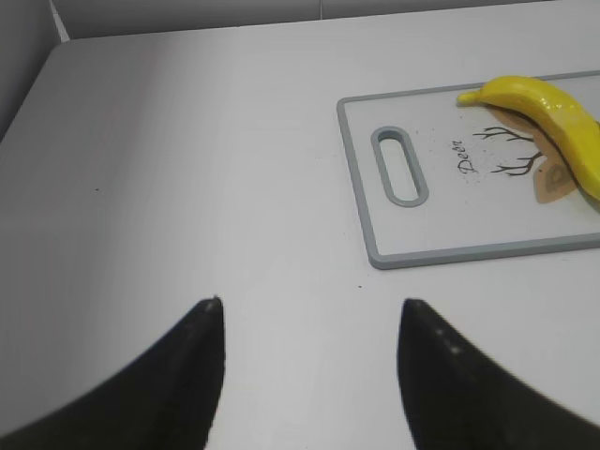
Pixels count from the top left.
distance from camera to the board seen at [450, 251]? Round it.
about 39 cm
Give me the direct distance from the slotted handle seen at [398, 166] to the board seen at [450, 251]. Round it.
about 11 cm
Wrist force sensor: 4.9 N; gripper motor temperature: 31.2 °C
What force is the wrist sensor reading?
The wrist force sensor reads 4.9 N.
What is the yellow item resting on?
A cutting board
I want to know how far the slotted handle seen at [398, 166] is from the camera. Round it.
about 46 cm
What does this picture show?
A banana lies on a pale cutting board with a grey rim, on a white surface, with two dark blurry gripper fingers at the bottom edge.
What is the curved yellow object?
It is a banana.
